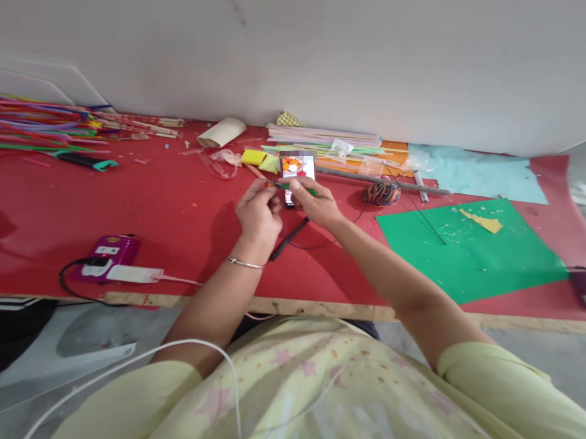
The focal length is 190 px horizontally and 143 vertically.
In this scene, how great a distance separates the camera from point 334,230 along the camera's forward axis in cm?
32.1

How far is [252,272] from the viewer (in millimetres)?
295

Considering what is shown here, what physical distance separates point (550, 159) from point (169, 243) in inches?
40.60

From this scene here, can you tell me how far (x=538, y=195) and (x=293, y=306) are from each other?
742mm

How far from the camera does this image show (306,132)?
0.50 metres

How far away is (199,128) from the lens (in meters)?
0.54

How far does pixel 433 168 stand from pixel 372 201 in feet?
0.85

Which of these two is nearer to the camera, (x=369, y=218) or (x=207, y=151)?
(x=369, y=218)

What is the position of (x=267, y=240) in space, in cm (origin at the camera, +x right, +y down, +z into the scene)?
(-3.9, 4.5, 31.0)

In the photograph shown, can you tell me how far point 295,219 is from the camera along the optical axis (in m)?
0.41

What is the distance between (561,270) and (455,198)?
11.44 inches

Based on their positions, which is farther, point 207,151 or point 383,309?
point 207,151

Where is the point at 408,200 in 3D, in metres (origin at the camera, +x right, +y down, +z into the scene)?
(0.284, -0.063, 0.458)

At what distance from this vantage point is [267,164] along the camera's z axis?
0.47 m

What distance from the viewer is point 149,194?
1.434ft

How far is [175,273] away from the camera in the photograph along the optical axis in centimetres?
36.1

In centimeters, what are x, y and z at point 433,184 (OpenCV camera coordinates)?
(37.0, -12.3, 49.1)

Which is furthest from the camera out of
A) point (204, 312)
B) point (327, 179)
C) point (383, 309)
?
point (327, 179)

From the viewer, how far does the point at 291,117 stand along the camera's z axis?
49.4 centimetres

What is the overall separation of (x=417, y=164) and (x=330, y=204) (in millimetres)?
359

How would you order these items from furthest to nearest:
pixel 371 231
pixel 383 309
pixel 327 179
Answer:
pixel 327 179
pixel 371 231
pixel 383 309

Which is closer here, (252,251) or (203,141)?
(252,251)

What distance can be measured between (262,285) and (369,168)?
450 millimetres
